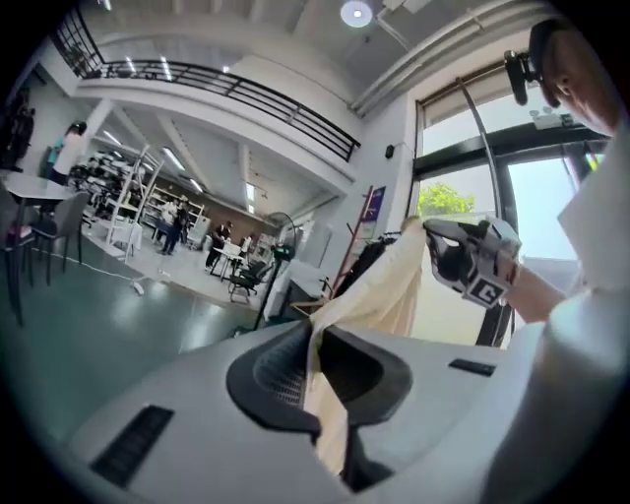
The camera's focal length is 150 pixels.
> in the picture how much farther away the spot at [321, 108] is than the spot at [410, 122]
0.81 m
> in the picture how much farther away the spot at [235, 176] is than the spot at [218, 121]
2.04 m
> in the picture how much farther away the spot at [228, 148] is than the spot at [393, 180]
0.98 m
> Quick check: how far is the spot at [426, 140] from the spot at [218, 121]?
3.09 m
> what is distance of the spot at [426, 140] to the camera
1.60 m
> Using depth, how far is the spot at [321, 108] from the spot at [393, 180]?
2.43 m
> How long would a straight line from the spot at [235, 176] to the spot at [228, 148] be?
1.21 m
